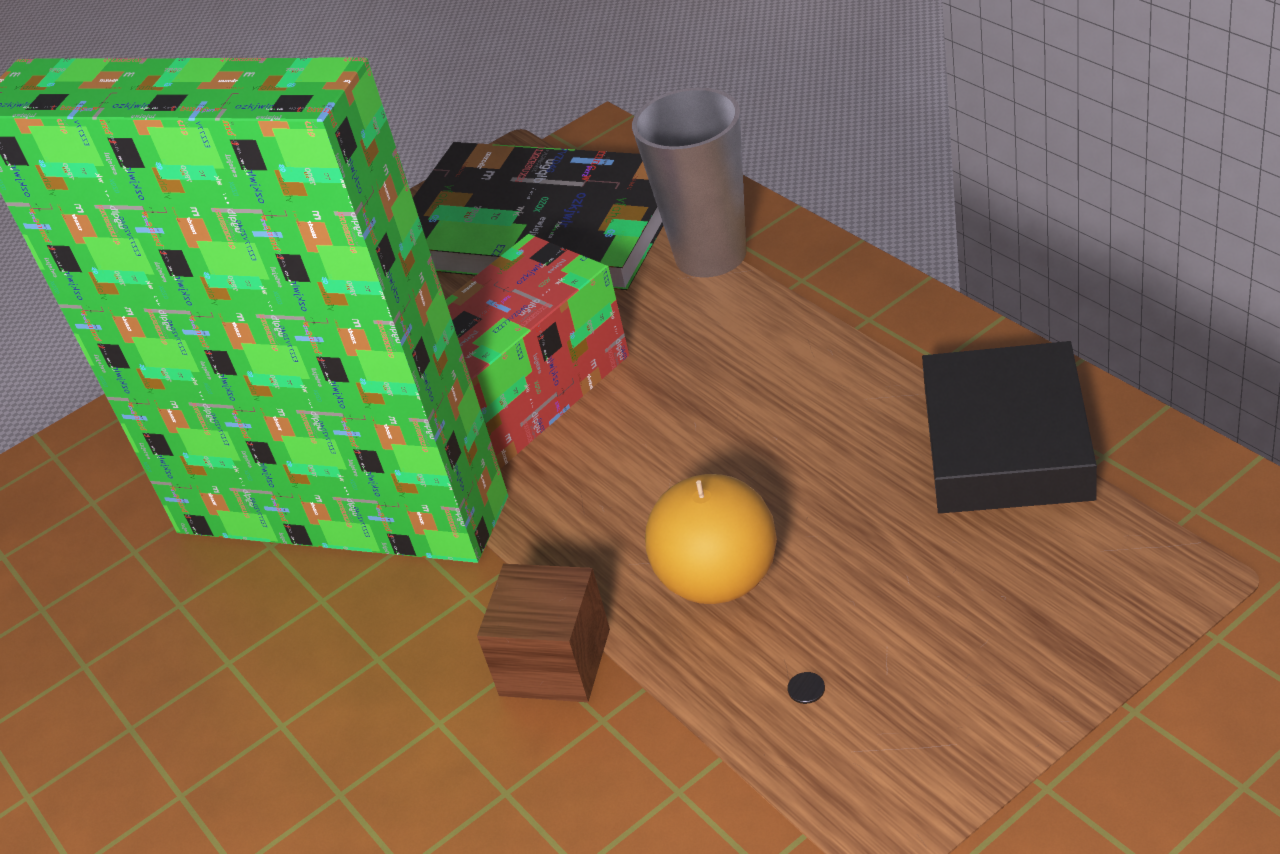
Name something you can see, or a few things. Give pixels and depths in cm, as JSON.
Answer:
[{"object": "cup", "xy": [696, 176], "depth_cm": 102.6}, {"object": "box", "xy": [1008, 428], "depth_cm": 90.3}]

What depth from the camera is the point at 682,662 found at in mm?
861

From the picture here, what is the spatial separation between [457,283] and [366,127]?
0.350 metres

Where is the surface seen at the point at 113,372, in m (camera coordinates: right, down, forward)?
(-0.281, -0.029, 0.908)

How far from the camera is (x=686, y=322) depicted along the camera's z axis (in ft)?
3.472

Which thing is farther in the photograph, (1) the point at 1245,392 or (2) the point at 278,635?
(1) the point at 1245,392

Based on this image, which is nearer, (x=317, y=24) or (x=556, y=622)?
(x=556, y=622)

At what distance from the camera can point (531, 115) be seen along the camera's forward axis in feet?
9.718

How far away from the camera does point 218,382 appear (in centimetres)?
89.0

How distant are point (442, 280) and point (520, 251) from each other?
5.07 inches

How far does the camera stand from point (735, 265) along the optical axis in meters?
1.088

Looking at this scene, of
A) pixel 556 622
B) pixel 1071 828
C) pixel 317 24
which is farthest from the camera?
pixel 317 24

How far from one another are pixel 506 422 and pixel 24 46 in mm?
2896

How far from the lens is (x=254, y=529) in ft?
3.192

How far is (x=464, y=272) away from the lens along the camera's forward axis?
1.136m

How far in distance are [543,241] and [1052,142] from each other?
0.608 meters

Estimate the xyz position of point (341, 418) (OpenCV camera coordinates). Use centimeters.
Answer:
(-15.5, -0.4, 88.2)

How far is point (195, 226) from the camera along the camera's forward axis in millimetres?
813
